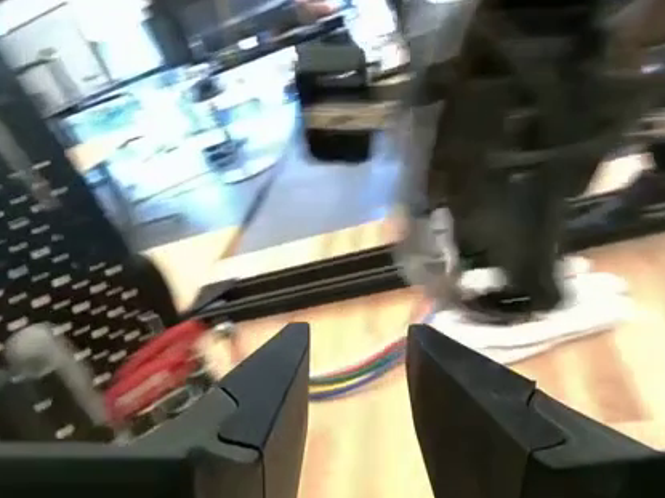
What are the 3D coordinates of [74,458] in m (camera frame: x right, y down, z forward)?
(-0.018, 0.015, 0.035)

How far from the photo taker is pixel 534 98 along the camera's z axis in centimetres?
18.4

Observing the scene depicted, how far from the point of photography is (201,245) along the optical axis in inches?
38.54

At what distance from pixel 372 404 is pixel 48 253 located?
0.294 meters

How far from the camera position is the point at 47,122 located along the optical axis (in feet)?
1.313

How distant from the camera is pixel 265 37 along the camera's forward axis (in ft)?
12.825

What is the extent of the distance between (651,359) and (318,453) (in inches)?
10.81

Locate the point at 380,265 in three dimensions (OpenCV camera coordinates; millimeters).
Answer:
(57, 20, 634)

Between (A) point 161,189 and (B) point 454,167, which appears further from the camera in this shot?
(A) point 161,189

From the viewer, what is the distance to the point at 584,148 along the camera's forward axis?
7.36 inches

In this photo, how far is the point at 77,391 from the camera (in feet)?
0.988

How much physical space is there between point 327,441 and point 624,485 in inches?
16.89

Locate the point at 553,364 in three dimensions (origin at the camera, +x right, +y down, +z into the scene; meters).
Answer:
(0.183, 0.096, 0.434)

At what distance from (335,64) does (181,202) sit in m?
3.824

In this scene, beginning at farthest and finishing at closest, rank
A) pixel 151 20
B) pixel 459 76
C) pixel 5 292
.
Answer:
pixel 151 20, pixel 5 292, pixel 459 76

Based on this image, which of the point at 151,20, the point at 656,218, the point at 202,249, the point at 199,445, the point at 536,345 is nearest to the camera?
the point at 199,445

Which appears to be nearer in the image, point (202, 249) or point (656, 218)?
point (656, 218)

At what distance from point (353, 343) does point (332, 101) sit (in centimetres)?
37.1

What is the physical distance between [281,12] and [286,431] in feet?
13.782

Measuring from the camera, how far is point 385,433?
432 mm

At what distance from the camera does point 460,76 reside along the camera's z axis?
185 mm

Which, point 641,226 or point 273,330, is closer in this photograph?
point 641,226

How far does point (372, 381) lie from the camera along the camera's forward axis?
488 millimetres
